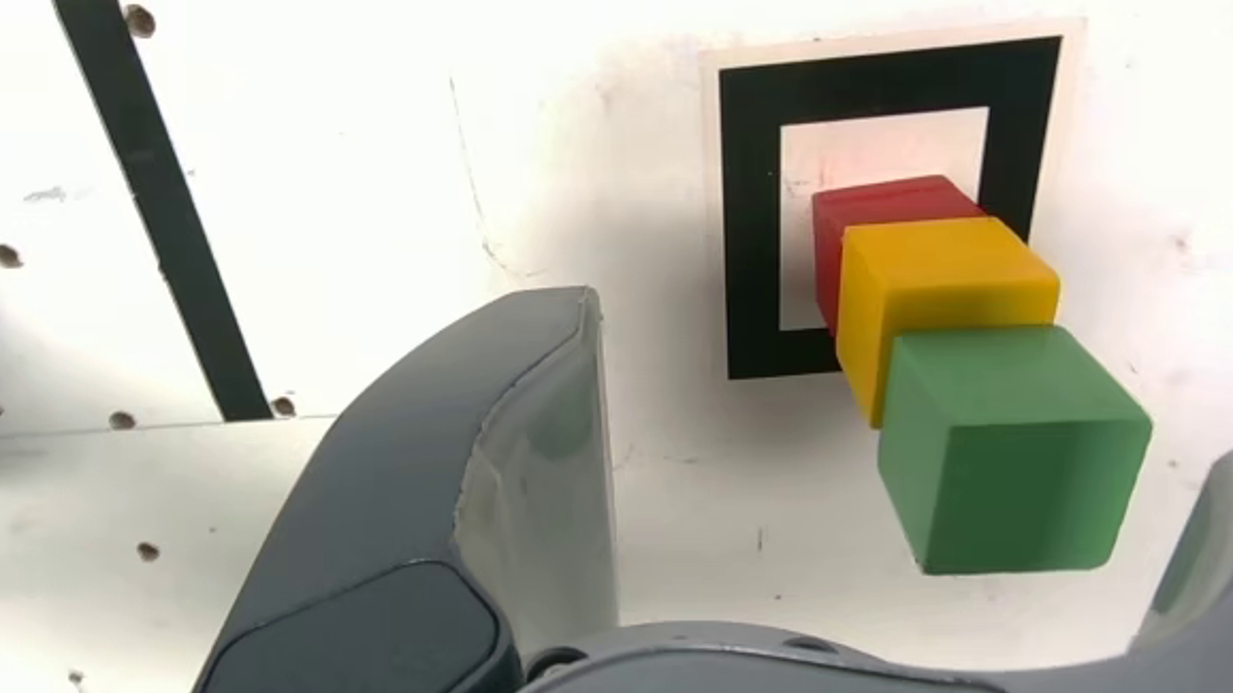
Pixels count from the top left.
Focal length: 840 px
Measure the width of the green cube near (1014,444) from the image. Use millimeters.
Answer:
Around 55 millimeters, I'd say.
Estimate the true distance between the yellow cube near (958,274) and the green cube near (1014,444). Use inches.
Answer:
Looks like 1.9 inches.
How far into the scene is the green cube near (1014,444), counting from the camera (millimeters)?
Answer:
The camera is 162 millimeters from the green cube near (1014,444).
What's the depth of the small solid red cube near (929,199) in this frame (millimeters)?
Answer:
242 millimeters from the camera.
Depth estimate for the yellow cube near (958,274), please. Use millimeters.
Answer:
Depth: 192 millimeters.
